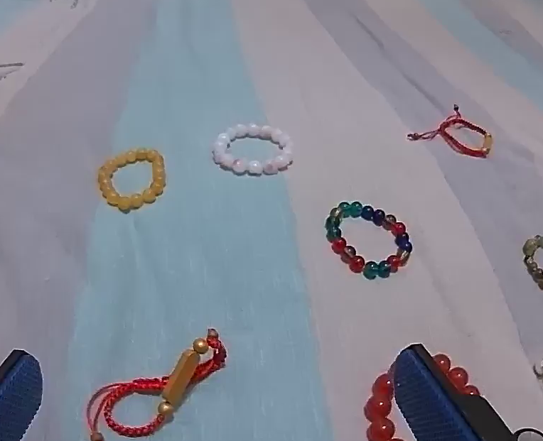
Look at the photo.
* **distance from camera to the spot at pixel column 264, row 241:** 29.8 cm
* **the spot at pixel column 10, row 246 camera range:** 27.2 cm
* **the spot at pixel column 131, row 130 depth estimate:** 39.5 cm
